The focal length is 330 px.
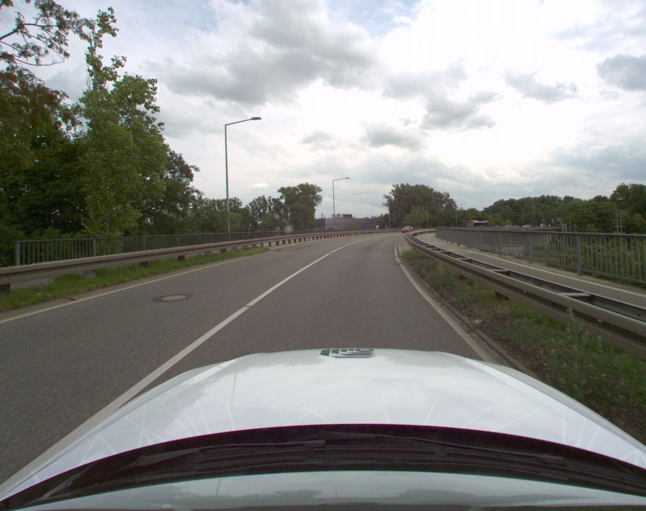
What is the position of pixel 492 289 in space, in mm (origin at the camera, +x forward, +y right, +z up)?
(5131, 2697, -524)

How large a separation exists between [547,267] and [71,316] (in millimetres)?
11207

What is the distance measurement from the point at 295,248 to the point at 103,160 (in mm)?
11853

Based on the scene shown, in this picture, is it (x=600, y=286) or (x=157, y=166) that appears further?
(x=157, y=166)

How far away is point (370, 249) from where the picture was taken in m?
19.9

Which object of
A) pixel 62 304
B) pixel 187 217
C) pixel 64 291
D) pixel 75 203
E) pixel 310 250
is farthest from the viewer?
pixel 187 217

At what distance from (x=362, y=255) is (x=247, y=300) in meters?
10.3

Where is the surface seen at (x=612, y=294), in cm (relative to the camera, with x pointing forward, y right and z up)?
(572, 521, -70)

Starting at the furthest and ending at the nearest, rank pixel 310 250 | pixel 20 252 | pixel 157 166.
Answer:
1. pixel 310 250
2. pixel 157 166
3. pixel 20 252

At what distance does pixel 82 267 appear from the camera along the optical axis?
325 inches

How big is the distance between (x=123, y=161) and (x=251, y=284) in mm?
10593

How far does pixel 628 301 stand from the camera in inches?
208

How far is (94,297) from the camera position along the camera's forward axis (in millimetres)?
7637

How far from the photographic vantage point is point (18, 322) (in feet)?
19.1

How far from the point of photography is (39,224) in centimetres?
1567

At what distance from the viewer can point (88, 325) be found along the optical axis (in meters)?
5.63

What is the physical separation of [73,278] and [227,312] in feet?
15.9

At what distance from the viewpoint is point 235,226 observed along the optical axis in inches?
948

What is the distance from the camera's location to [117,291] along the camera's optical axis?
8.28 meters

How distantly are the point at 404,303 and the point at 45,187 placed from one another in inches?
663

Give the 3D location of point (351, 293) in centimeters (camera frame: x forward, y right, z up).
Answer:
(760, 67, -84)

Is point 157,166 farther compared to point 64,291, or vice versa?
point 157,166

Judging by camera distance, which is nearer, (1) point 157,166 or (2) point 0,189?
(2) point 0,189
